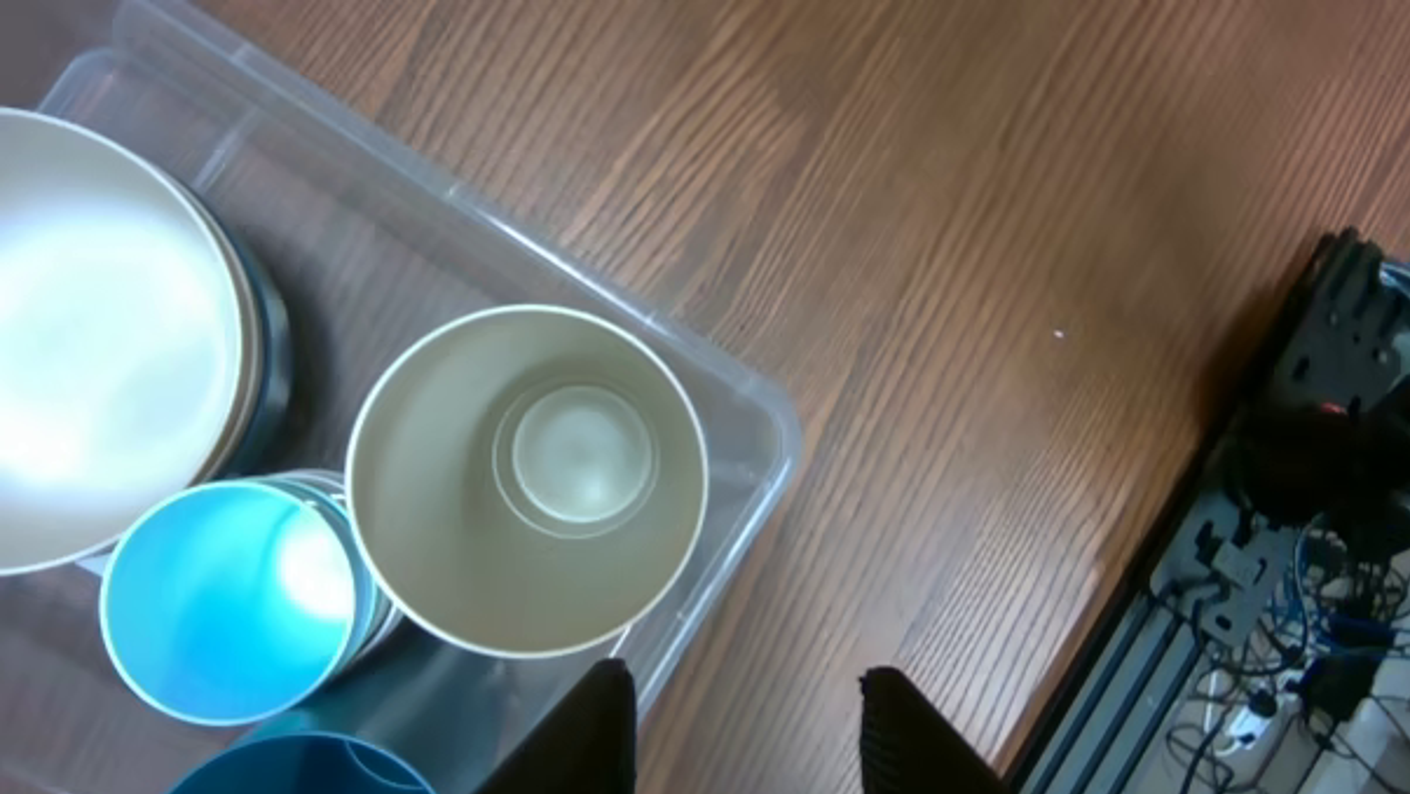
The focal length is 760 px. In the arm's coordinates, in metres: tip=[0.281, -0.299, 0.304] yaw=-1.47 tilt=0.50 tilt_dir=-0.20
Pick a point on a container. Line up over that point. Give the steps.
Container: pixel (392, 254)
Going straight down, the gripper lands at: (680, 551)
Offset right in the image: about -0.133 m
Offset up in the image: about 0.124 m
Image right, in the arm's axes = (cos(yaw), sin(yaw)) = (cos(-1.47), sin(-1.47)) = (0.101, -0.995)
Image up, in the arm's axes = (-sin(yaw), cos(yaw)) = (0.995, 0.101)
Move = offset right * image right + offset up * image up = -0.133 * (0.101, -0.995) + 0.124 * (0.995, 0.101) = (0.110, 0.145) m
Target = tip + move = (0.281, -0.299) + (0.110, 0.145) = (0.391, -0.154) m
Distance to move = sqrt(0.110^2 + 0.145^2) = 0.182 m
Already lined up (within 0.02 m)? 0.182 >= 0.02, so no
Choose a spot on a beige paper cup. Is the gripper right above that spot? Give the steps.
Beige paper cup: pixel (528, 448)
Going straight down, the gripper lands at: (680, 551)
Offset right in the image: about -0.066 m
Offset up in the image: about 0.027 m
Image right, in the arm's axes = (cos(yaw), sin(yaw)) = (cos(-1.47), sin(-1.47)) = (0.101, -0.995)
Image up, in the arm's axes = (-sin(yaw), cos(yaw)) = (0.995, 0.101)
Move = offset right * image right + offset up * image up = -0.066 * (0.101, -0.995) + 0.027 * (0.995, 0.101) = (0.020, 0.068) m
Target = tip + move = (0.281, -0.299) + (0.020, 0.068) = (0.301, -0.231) m
Distance to move = sqrt(0.020^2 + 0.068^2) = 0.071 m
Lined up (within 0.02 m)? 0.071 >= 0.02, so no
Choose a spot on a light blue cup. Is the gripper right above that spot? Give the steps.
Light blue cup: pixel (230, 612)
Going straight down, the gripper lands at: (680, 551)
Offset right in the image: about -0.160 m
Offset up in the image: about -0.034 m
Image right, in the arm's axes = (cos(yaw), sin(yaw)) = (cos(-1.47), sin(-1.47)) = (0.101, -0.995)
Image up, in the arm's axes = (-sin(yaw), cos(yaw)) = (0.995, 0.101)
Move = offset right * image right + offset up * image up = -0.160 * (0.101, -0.995) + (-0.034) * (0.995, 0.101) = (-0.050, 0.156) m
Target = tip + move = (0.281, -0.299) + (-0.050, 0.156) = (0.231, -0.143) m
Distance to move = sqrt((-0.050)^2 + 0.156^2) = 0.164 m
Lined up (within 0.02 m)? 0.164 >= 0.02, so no
